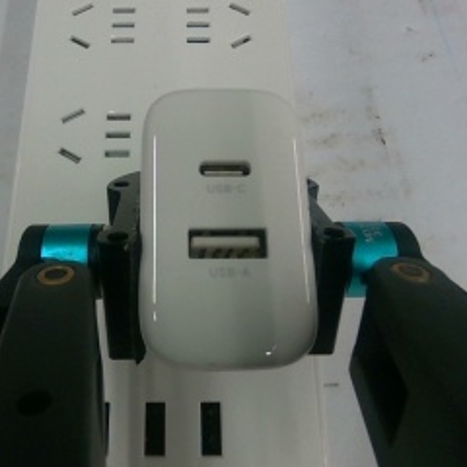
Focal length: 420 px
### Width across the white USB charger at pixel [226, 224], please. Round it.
3 centimetres

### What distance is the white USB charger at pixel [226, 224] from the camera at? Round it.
9 centimetres

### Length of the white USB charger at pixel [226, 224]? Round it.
6 centimetres

